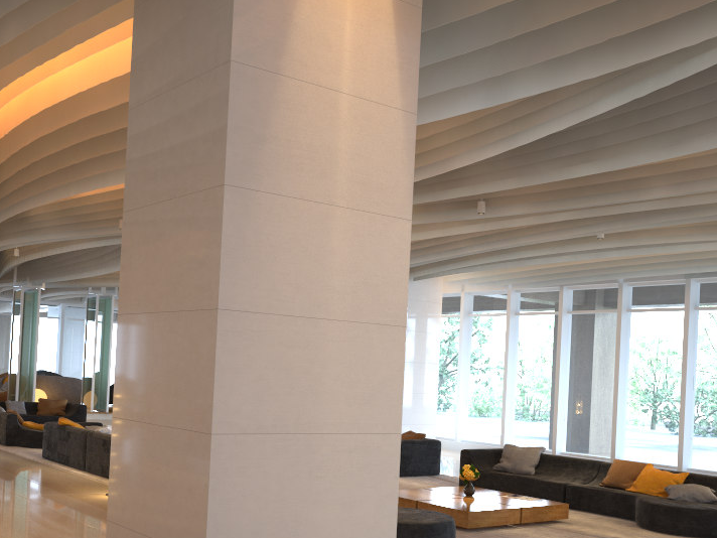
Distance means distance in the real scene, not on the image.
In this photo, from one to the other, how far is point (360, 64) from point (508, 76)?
1.57 m

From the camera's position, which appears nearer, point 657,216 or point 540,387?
point 657,216

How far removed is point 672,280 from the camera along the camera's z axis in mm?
15763

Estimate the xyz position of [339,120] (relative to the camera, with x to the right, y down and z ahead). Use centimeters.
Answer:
(-10, -81, 501)

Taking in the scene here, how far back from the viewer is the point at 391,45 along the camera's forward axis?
5.28 m

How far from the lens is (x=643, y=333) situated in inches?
639

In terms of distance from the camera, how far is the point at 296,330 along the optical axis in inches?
187

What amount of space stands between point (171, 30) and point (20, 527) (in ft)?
17.1

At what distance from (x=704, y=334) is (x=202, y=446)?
12742mm

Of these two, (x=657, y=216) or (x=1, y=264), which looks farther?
(x=1, y=264)

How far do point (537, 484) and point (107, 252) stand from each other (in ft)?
33.7

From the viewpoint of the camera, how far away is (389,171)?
17.1 feet

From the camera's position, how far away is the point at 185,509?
4.53 metres

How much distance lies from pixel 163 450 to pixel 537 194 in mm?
6286

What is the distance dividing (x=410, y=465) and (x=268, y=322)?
9576mm

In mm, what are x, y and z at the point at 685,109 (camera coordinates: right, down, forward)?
(2573, -1247, 7191)

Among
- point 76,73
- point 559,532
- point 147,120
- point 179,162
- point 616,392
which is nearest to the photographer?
point 179,162

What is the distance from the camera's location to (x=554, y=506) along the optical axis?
976cm

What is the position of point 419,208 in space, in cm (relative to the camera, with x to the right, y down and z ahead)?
(74, -73, 1104)

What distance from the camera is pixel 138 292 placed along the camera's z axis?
206 inches

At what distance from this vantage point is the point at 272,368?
464 centimetres

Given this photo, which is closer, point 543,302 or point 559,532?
point 559,532

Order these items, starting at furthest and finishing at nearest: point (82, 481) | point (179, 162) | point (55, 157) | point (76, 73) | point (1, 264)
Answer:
point (1, 264) → point (82, 481) → point (55, 157) → point (76, 73) → point (179, 162)
